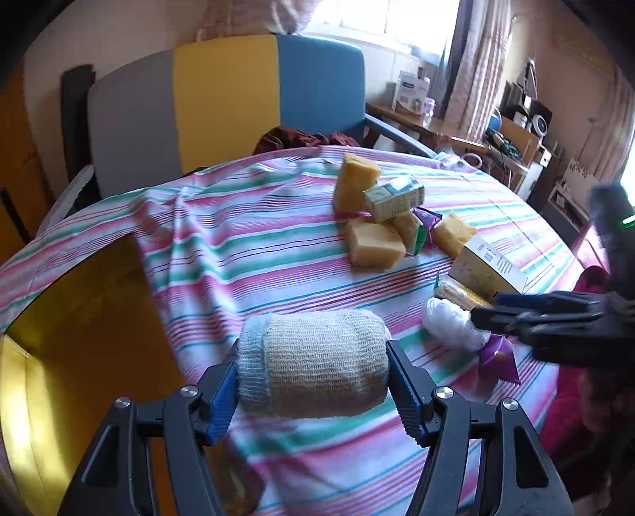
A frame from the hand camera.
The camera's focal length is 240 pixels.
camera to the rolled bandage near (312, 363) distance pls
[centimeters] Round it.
10 cm
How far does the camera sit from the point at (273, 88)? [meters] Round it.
0.67 m
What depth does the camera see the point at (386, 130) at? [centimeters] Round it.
79 cm
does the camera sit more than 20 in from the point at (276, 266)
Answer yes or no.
No
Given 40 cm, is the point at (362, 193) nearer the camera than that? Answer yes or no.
Yes
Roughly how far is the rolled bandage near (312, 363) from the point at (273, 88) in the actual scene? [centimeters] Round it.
93 cm
